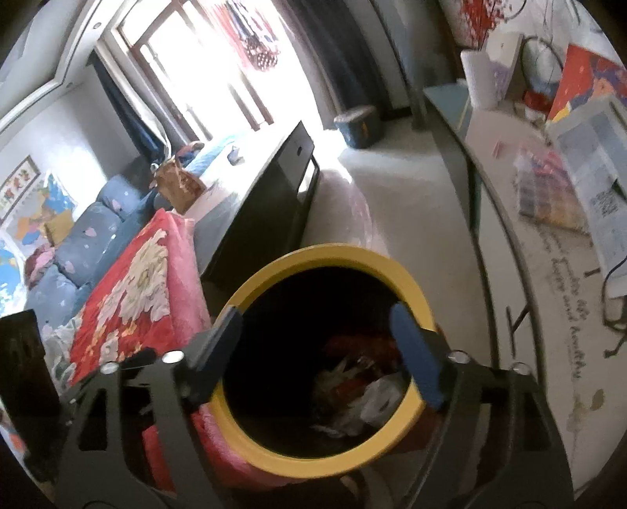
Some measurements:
Q: Which is nearer to us in this shot, the spot at column 354, row 208 or the spot at column 386, row 224? Tell me briefly.
A: Closer: the spot at column 386, row 224
Q: Judging by depth only, is the spot at column 152, row 385 nearer to the viewer than the spot at column 300, row 83? Write 1 for yes and 0 for no.
A: 1
Q: If I'm looking through this camera, how far away is the spot at column 352, row 110? A rough figure will do. Tell me briefly.
A: 62 inches from the camera.
Q: When you look at this photo, can you tell me which of the two, the spot at column 481, row 193 or the spot at column 437, row 175, is positioned farther away from the camera that took it? Tell me briefly.
A: The more distant is the spot at column 437, row 175.
